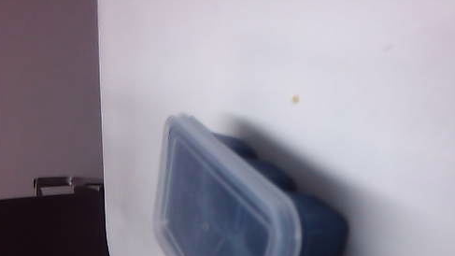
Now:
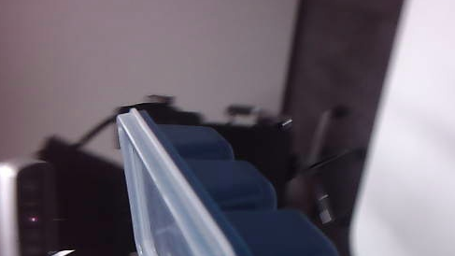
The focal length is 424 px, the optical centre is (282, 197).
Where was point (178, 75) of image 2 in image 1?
out of view
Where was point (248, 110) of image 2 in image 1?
[63, 181]
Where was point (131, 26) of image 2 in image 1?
out of view
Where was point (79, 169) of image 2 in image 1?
moved
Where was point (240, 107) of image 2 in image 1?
[48, 179]
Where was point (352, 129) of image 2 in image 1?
hidden
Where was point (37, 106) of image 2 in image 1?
out of view
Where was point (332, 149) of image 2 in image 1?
hidden
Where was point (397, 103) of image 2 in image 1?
[105, 90]
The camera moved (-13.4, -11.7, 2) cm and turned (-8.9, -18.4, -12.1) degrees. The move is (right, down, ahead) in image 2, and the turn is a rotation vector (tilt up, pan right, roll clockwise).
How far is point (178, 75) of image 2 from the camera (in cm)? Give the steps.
Same point in image 1: out of view, so can't triangulate
Depth ≈ 298.1 cm
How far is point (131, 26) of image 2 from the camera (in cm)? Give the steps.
Same point in image 1: out of view, so can't triangulate
Depth ≈ 277.2 cm
